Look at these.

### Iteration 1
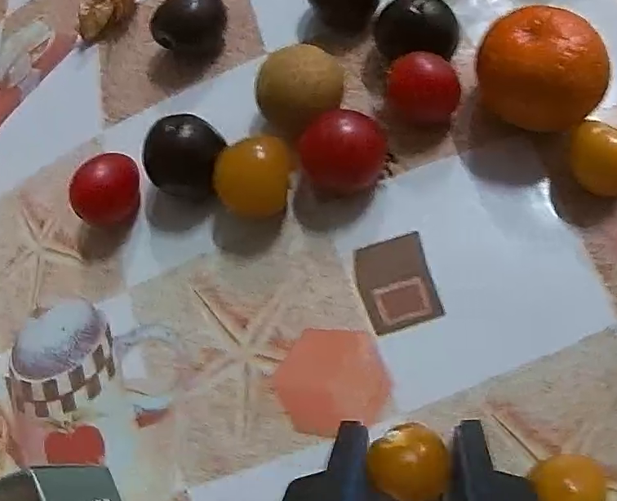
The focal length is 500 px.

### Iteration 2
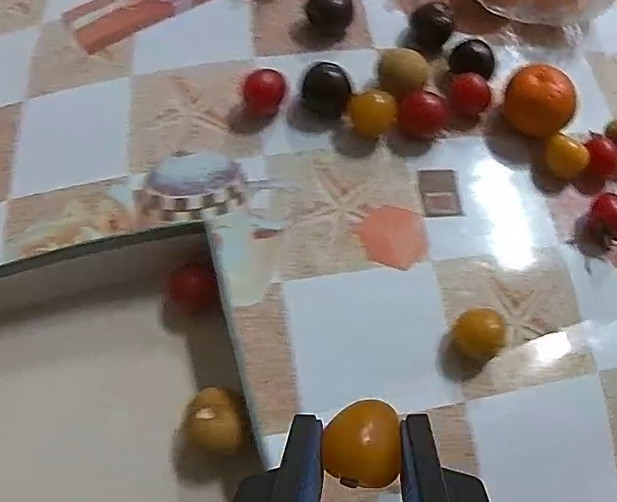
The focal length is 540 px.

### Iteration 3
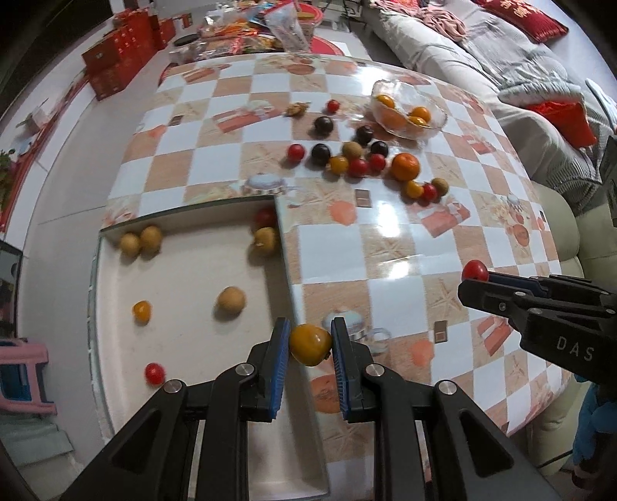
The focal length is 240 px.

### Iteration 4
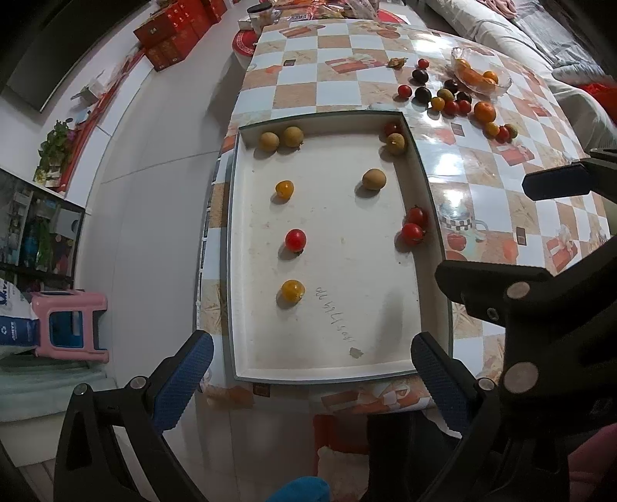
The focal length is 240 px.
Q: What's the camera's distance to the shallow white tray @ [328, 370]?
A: The camera is 222mm from the shallow white tray @ [328, 370].
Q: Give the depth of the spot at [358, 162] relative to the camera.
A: Close to 266mm.
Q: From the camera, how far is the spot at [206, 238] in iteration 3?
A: It's about 233mm away.
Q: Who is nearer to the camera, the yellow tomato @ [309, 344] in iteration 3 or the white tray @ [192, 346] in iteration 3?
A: Closer: the yellow tomato
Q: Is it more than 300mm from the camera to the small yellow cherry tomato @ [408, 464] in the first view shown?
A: No
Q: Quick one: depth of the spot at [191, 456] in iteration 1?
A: Maybe 134mm.
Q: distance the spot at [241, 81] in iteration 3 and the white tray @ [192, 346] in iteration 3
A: Around 420mm.
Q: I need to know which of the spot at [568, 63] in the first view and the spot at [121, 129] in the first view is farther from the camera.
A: The spot at [121, 129] in the first view, by depth.
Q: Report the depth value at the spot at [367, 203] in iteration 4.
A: Around 253mm.
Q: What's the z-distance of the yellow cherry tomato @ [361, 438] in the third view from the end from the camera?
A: Close to 112mm.
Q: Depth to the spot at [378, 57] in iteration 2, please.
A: The depth is 279mm.
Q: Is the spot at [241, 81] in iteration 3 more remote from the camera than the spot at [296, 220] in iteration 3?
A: Yes
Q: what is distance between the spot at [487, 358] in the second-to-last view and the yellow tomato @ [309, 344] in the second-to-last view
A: roughly 269mm
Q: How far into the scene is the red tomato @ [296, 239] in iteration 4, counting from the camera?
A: Roughly 233mm from the viewpoint.
